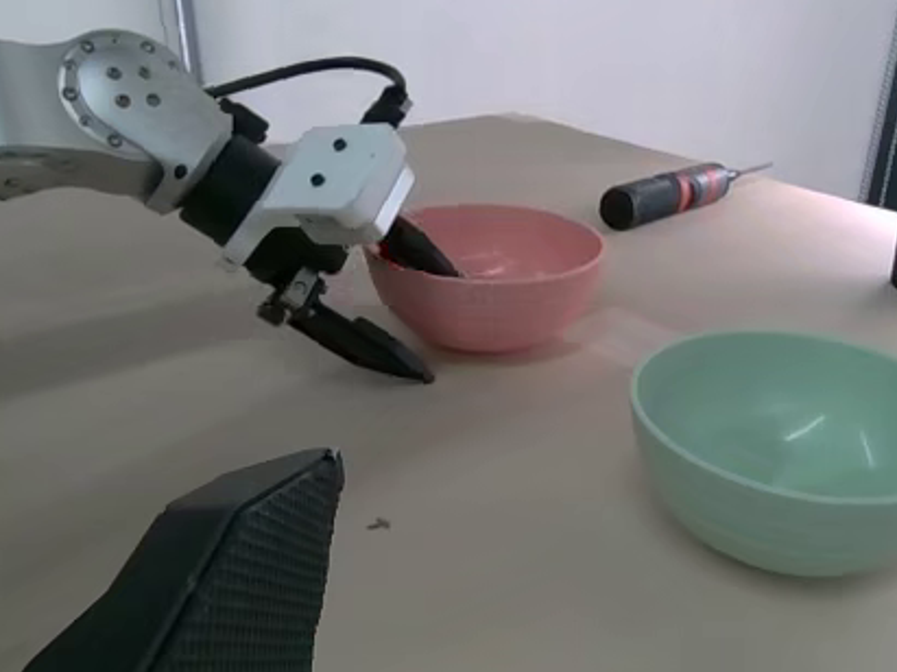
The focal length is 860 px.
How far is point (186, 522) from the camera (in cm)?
7.5
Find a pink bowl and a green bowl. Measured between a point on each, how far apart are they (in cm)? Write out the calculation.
Pink bowl: at (507, 319), depth ≈ 42.4 cm
Green bowl: at (778, 439), depth ≈ 37.5 cm
Gap across the image ≈ 13.3 cm
Depth gap = 42.4 − 37.5 = 4.9 cm
Distance = √(gap across the image² + depth gap²) = √(13.3² + 4.9²) = 14.2 cm
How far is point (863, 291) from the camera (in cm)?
56.9
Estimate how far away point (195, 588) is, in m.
0.066
